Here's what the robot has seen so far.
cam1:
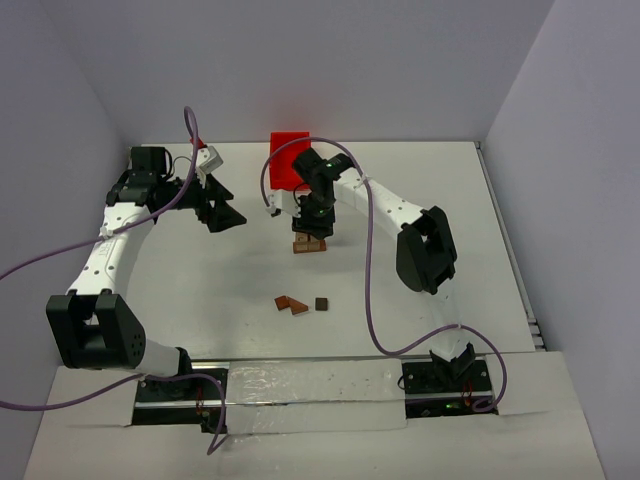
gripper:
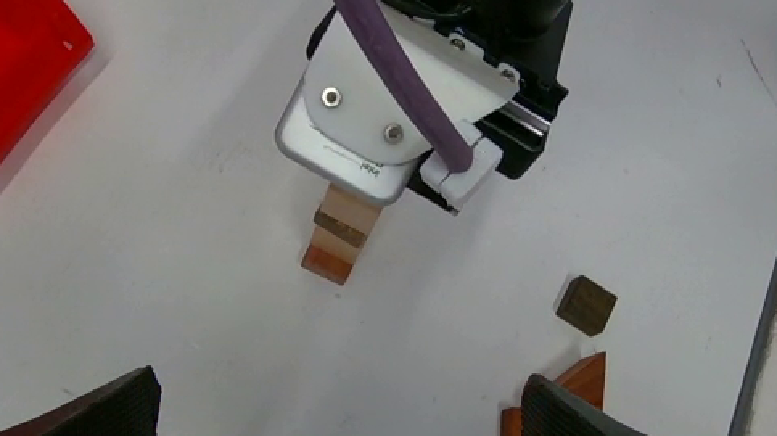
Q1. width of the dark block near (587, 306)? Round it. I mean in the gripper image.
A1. about 0.03 meters

